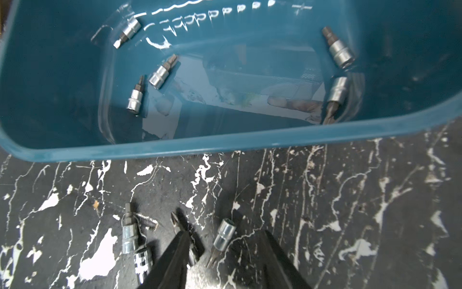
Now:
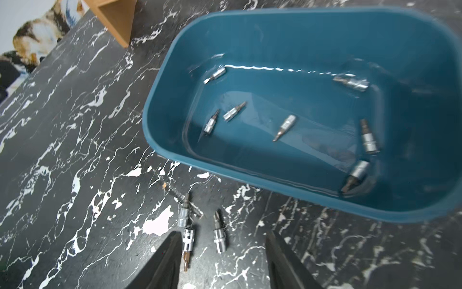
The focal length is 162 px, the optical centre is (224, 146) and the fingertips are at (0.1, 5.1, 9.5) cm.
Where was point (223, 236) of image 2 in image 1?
[191, 241]
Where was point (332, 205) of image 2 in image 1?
[321, 138]
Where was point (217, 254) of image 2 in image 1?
[188, 269]
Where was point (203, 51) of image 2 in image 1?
[93, 6]
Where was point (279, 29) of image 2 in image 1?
out of view
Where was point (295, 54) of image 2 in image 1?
out of view
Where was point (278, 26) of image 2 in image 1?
out of view
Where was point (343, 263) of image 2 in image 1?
[349, 215]
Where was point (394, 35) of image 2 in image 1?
out of view
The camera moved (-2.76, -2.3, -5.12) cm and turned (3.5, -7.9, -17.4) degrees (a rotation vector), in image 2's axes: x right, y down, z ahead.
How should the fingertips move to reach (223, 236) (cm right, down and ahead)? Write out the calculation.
In image 1: (191, 241)
Lens distortion: small
Without the rotation = (191, 241) rotated by (-3.5, 7.9, 17.4) degrees = (184, 240)
Disparity in x = 184 - 223 = -39 px
Pixels from centre = 184 - 224 = -40 px
Depth = (focal length × move right - pixels from centre × move ahead) / disparity = (162 × (-2.76) - (-40) × (-5.12)) / (-39) = (-447.12 - 204.8) / (-39) = -651.92 / (-39) = 16.7 cm
Right of the camera ≈ 0.0 cm
Down from the camera ≈ 8.7 cm
From the fingertips = (right, down, depth) - fingertips = (0.0, 8.7, 16.7) - (0.1, 5.1, 9.5) = (-0.1, 3.6, 7.2) cm
If I closed now, would that point be between the fingertips? no
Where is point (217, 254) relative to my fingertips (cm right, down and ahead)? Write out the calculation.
In image 1: (188, 269)
Lens distortion: small
Without the rotation = (188, 269) rotated by (-3.5, 7.9, 17.4) degrees = (173, 267)
Disparity in x = 173 - 217 = -44 px
Pixels from centre = 173 - 224 = -51 px
Depth = (focal length × move right - pixels from centre × move ahead) / disparity = (162 × (-2.76) - (-51) × (-5.12)) / (-44) = (-447.12 - 261.12) / (-44) = -708.24 / (-44) = 16.1 cm
Right of the camera ≈ -0.6 cm
Down from the camera ≈ 10.0 cm
From the fingertips = (right, down, depth) - fingertips = (-0.6, 10.0, 16.1) - (0.1, 5.1, 9.5) = (-0.7, 4.9, 6.6) cm
If I closed now, would that point be between the fingertips? no
